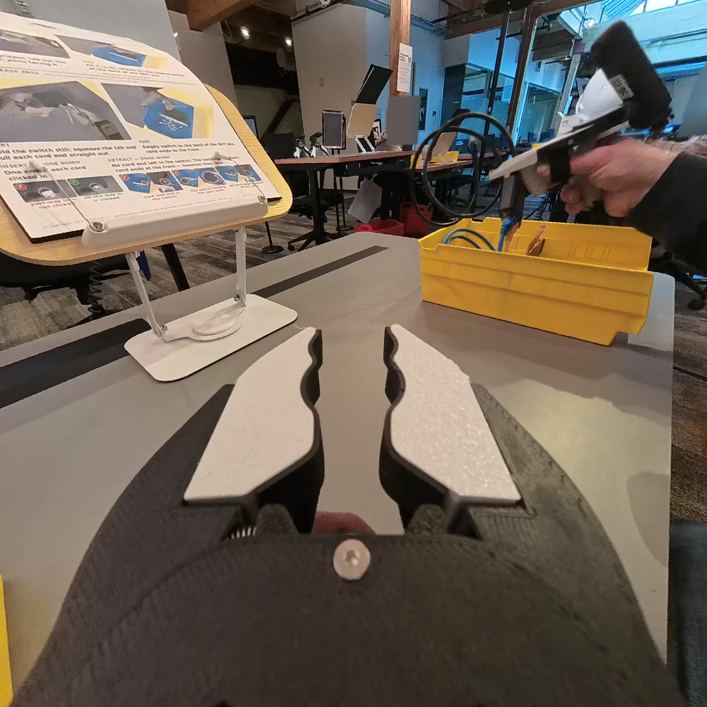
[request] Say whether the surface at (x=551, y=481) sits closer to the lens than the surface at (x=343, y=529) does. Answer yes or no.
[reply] yes
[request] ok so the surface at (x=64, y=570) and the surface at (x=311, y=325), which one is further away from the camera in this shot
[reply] surface at (x=311, y=325)
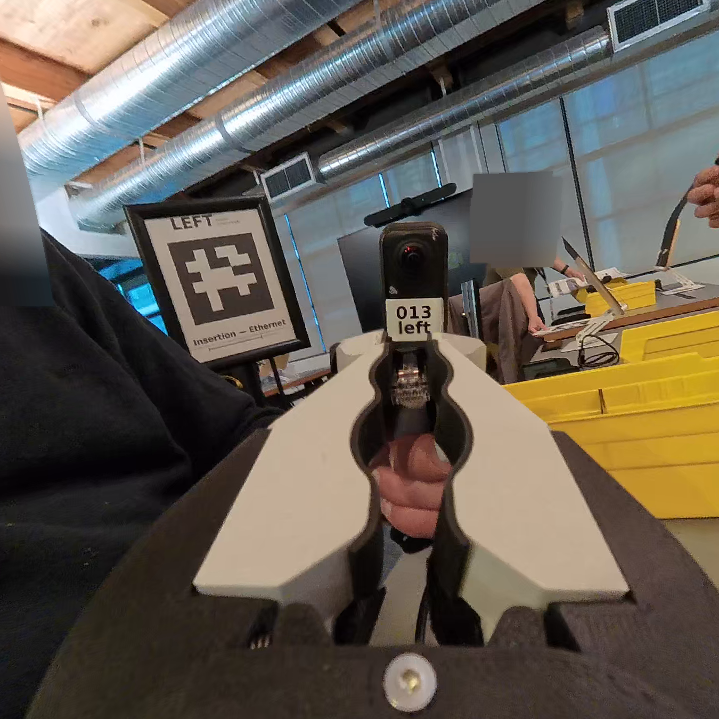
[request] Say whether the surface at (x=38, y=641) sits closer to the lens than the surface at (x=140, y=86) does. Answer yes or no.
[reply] yes
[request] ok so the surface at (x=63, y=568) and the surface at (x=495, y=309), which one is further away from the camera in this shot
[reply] surface at (x=495, y=309)
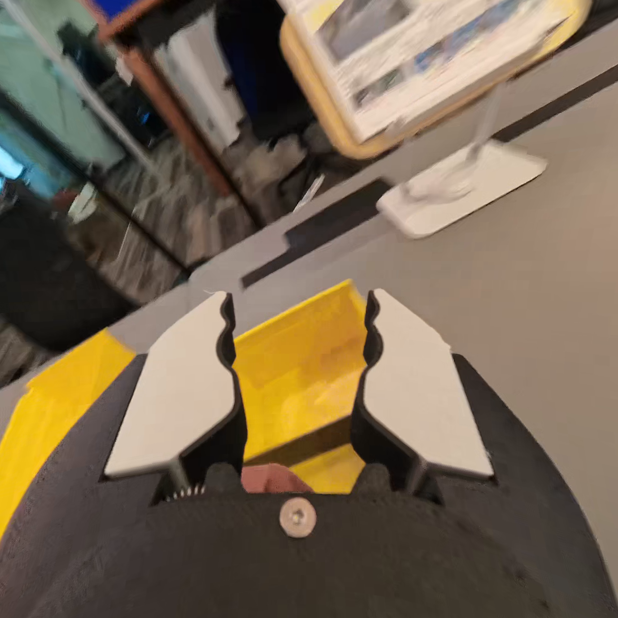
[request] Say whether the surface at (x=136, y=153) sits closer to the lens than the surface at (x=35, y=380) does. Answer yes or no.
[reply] no
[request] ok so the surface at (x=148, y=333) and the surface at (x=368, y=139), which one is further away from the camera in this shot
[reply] surface at (x=148, y=333)
